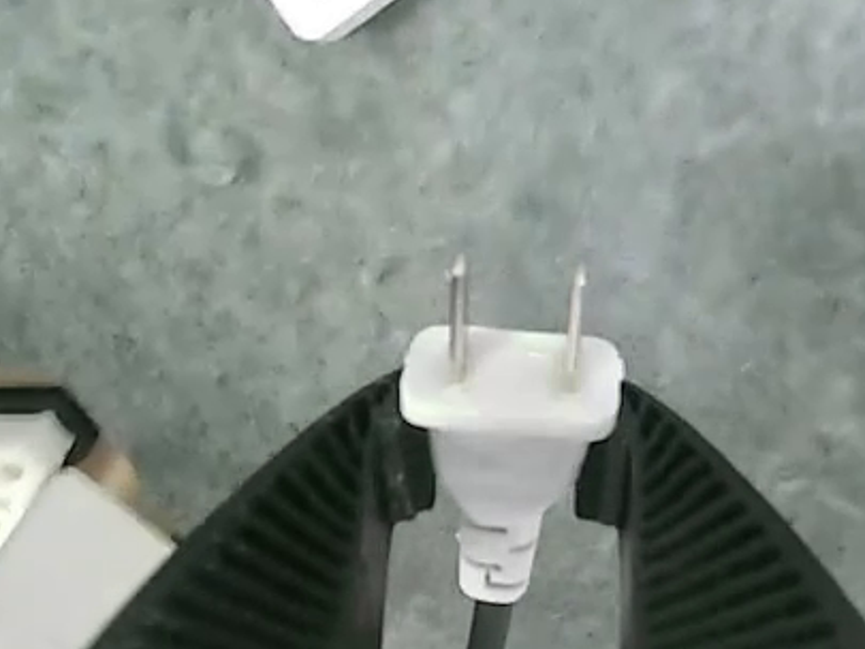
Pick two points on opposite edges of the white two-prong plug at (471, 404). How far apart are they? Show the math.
Real size ≈ 2.6 cm
Endpoints: (405, 369), (580, 463)
Apparent size = sqrt((580 - 405)^2 + (463 - 369)^2) = 199 px
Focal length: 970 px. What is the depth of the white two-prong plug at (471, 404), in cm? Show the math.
Depth = focal length * real size / apparent size = 970 * 2.6 / 199 = 12.7 cm
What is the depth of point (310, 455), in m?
0.11
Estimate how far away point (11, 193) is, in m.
0.21
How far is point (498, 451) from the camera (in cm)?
12.4
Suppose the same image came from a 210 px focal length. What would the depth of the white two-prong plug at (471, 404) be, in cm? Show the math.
Depth = focal length * real size / apparent size = 210 * 2.6 / 199 = 2.7 cm
